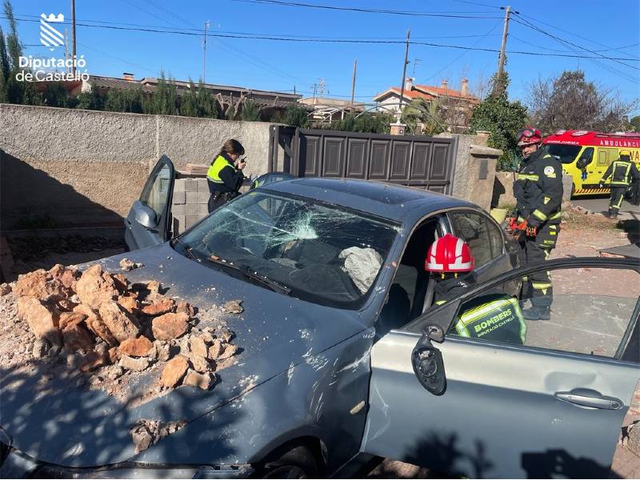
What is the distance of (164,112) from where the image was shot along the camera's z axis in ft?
32.4

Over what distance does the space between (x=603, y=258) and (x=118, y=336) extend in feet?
7.74

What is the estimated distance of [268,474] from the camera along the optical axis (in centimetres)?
198

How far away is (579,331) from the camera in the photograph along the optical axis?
2857 millimetres

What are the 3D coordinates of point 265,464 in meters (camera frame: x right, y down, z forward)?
(-0.21, 0.86, 1.97)

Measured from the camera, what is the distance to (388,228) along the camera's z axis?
3080 mm

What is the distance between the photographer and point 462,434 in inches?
93.0

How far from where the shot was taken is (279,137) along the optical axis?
27.2ft

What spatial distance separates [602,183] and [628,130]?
49.4 ft

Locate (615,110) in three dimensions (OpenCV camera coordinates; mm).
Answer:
(17571, -7727, 30531)

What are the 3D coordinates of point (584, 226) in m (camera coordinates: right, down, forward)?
(6.41, -0.32, 12.45)

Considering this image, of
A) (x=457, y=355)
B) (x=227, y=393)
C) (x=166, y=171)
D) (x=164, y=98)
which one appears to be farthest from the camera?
(x=164, y=98)

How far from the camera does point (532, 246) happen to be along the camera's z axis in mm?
5914

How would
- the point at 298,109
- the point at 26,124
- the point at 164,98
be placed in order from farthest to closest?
the point at 298,109
the point at 164,98
the point at 26,124

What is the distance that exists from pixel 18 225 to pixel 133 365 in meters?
5.94

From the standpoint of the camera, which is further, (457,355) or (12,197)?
(12,197)

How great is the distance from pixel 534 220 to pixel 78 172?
20.1ft

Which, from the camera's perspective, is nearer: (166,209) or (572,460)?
(572,460)

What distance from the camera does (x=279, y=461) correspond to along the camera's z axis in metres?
2.02

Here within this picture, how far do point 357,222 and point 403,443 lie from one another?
1324 mm

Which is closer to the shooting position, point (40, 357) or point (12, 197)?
point (40, 357)

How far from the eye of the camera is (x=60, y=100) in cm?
924

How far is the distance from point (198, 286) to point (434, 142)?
28.1 ft
